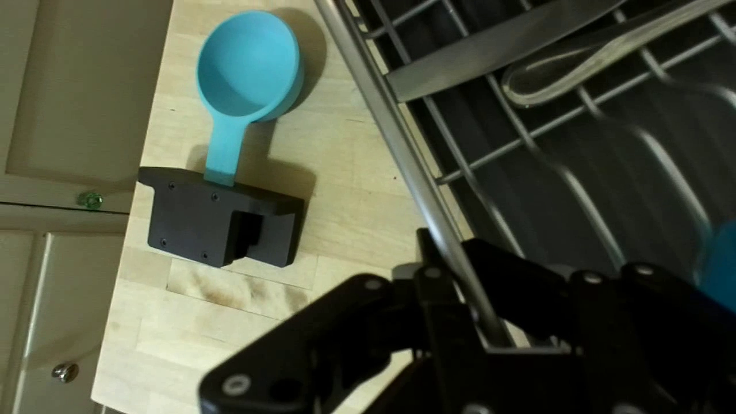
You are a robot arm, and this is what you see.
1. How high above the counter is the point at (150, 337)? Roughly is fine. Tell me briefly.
It's 0 millimetres up.
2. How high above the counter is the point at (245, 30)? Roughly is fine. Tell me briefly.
It's 23 millimetres up.
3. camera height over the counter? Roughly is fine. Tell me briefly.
It's 256 millimetres up.
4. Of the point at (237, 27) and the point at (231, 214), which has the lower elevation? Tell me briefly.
The point at (237, 27) is lower.
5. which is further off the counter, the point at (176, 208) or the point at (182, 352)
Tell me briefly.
The point at (176, 208) is higher.
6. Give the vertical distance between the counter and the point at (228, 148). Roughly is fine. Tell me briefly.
Its height is 31 millimetres.
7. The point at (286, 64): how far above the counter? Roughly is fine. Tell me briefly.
Its height is 17 millimetres.
